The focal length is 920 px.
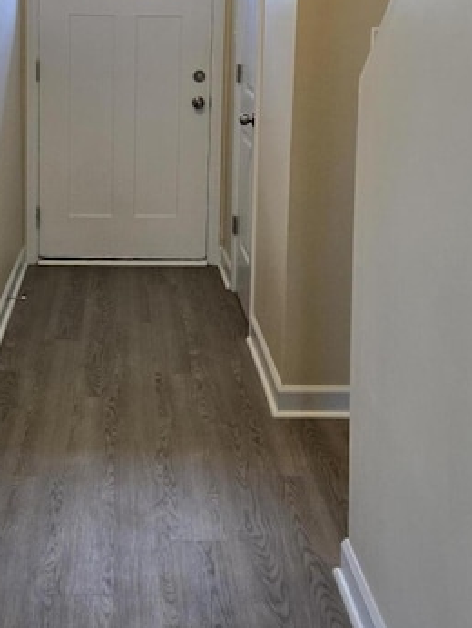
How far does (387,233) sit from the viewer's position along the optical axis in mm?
1922

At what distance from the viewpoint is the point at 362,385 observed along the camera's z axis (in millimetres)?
2193

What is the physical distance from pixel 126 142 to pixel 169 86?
367 millimetres

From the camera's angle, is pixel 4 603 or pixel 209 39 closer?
pixel 4 603

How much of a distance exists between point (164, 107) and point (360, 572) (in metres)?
2.92

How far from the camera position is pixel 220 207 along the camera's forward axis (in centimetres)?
484

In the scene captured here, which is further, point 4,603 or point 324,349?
point 324,349

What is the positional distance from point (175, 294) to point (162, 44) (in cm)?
127

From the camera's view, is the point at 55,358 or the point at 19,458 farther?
the point at 55,358

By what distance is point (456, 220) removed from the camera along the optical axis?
1.52 metres

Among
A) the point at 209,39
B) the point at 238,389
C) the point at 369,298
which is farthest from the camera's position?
the point at 209,39

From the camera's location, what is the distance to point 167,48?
14.9ft

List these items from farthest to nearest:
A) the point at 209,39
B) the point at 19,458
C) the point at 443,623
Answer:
the point at 209,39
the point at 19,458
the point at 443,623

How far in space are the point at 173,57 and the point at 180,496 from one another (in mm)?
2559

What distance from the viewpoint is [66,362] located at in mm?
3618

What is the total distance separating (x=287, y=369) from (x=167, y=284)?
140 centimetres

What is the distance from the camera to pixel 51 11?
174 inches

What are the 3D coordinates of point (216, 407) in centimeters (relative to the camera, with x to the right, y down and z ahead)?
(-7, 31, 333)

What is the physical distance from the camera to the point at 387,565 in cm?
204

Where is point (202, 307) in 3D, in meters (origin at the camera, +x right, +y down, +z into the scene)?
(-0.16, -0.04, 4.31)

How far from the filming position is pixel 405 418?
1851 mm

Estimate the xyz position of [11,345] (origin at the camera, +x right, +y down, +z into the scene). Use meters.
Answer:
(-0.90, 0.13, 3.73)

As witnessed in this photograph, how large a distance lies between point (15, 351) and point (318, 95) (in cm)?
157
